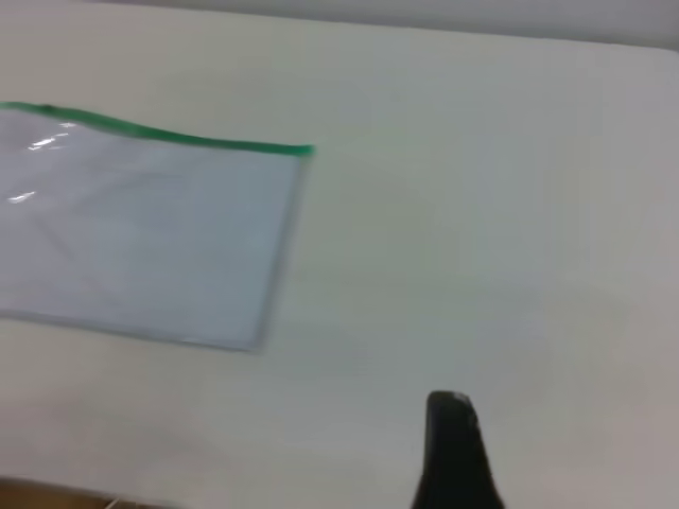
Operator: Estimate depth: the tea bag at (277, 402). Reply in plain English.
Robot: I can't answer that: there isn't a tea bag in the photo.
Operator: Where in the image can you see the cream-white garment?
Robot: I don't see any cream-white garment in this image.
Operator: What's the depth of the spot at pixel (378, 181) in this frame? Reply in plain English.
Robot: I'd say 62.8cm.
